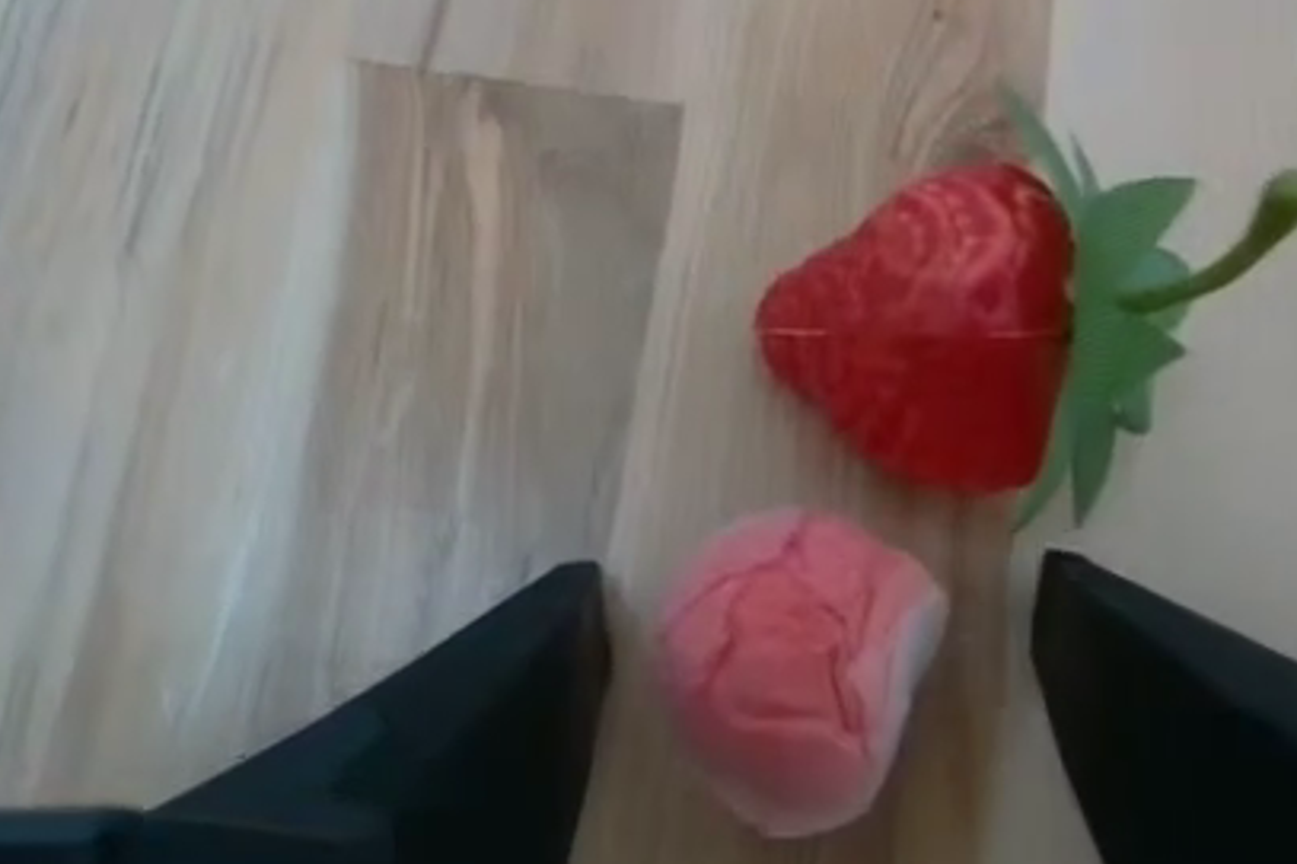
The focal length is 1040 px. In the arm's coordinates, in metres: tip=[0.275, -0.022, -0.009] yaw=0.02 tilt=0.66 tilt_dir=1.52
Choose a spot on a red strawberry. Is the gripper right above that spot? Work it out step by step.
Red strawberry: pixel (912, 329)
Spot straight below the gripper: (809, 605)
Offset right in the picture ≈ 0.008 m
Offset up in the picture ≈ 0.023 m
Picture right, in the arm's axes = (cos(yaw), sin(yaw)) = (cos(0.02), sin(0.02)) = (1.000, 0.020)
Picture up, in the arm's axes = (-sin(yaw), cos(yaw)) = (-0.020, 1.000)
Move = offset right × picture right + offset up × picture up = 0.008 × (1.000, 0.020) + 0.023 × (-0.020, 1.000) = (0.008, 0.023) m
Goal = tip + move = (0.275, -0.022) + (0.008, 0.023) = (0.283, 0.001) m
Distance to move = √(0.008² + 0.023²) = 0.024 m
Lined up (within 0.02 m)? 0.024 ≥ 0.02, so no
